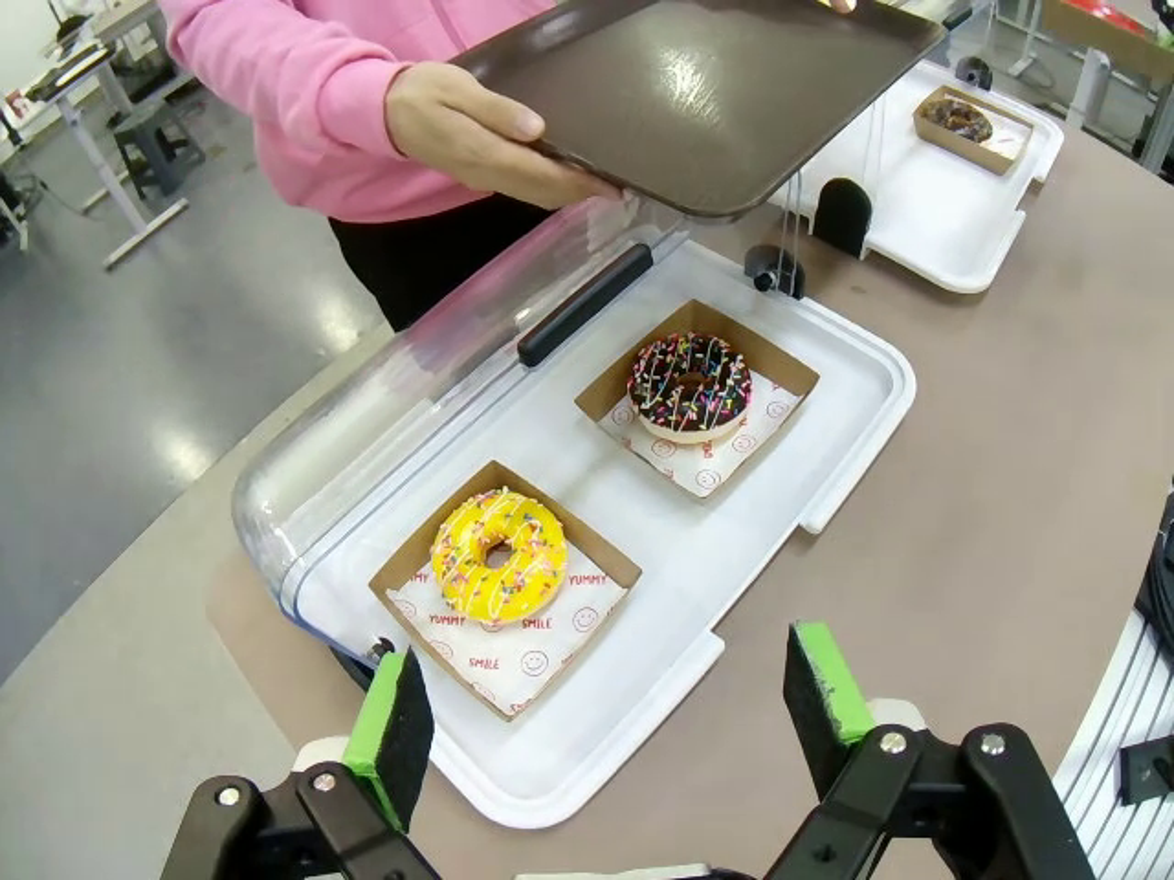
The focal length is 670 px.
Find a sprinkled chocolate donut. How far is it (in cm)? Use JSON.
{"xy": [690, 380], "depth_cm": 48.6}
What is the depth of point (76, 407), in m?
1.908
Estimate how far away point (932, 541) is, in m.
0.439
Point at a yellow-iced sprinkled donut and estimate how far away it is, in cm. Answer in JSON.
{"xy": [507, 594], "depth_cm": 42.2}
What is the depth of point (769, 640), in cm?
41.9
